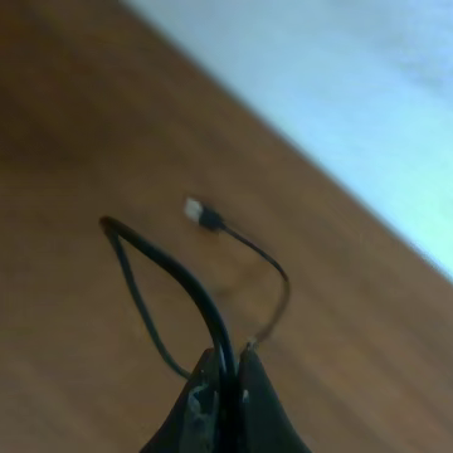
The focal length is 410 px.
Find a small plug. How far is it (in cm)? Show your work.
Position in the image: (198, 212)
Edge pixels: (184, 205), (223, 226)
Size in the image = √((223 - 184)² + (226 - 205)²) = 44 px
Real size ≈ 3.5 cm
Distance from the camera = focal length × real size / size in the image = 410 × 3.5 / 44 = 32.6 cm
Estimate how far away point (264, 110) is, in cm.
38.3
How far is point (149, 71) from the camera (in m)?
0.38
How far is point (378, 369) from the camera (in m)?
0.30
